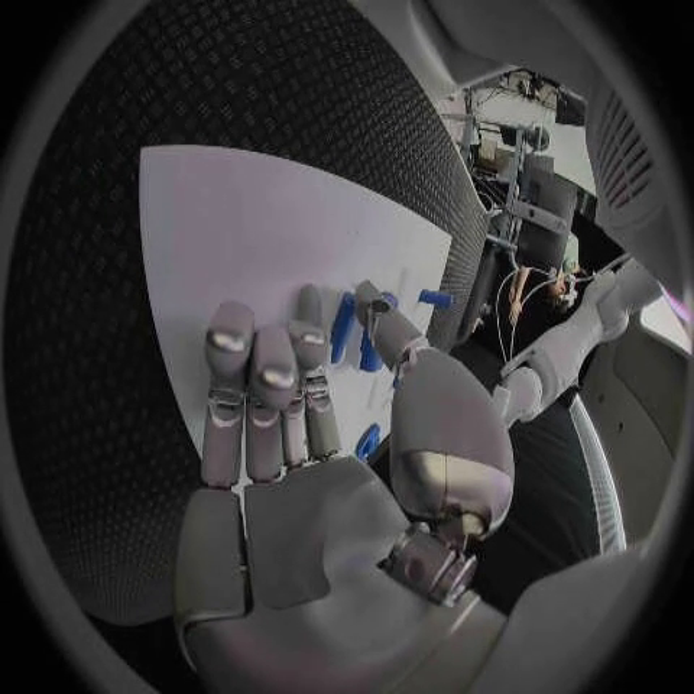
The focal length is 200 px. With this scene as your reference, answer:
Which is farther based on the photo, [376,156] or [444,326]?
[444,326]

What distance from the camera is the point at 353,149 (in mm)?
119

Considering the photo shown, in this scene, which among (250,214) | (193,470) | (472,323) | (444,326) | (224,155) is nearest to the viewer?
(224,155)

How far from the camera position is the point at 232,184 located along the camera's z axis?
78mm

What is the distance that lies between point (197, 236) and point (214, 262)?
0.049 feet

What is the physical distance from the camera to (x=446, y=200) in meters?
0.25

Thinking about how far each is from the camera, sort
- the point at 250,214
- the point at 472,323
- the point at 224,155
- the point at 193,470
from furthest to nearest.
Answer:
1. the point at 472,323
2. the point at 193,470
3. the point at 250,214
4. the point at 224,155

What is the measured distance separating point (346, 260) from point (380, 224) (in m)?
0.05

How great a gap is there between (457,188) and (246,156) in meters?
0.34

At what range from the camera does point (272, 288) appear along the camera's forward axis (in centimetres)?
12.0

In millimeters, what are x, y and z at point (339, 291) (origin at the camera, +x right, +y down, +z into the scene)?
(-2, -37, 163)

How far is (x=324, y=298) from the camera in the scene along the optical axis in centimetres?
15.4

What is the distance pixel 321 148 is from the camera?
10.4 centimetres

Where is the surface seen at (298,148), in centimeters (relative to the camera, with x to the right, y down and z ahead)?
(-2.6, -9.7, 9.5)

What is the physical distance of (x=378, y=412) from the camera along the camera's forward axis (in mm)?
343

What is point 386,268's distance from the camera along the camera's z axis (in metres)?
0.20

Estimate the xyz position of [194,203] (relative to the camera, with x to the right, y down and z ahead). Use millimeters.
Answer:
(-71, -56, 69)

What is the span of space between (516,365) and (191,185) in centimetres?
52.9

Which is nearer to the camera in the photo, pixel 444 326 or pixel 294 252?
pixel 294 252

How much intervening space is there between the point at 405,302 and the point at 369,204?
0.431ft

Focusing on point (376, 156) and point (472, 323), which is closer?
point (376, 156)

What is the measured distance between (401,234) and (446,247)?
0.17 metres

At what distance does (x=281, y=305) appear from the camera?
129 mm
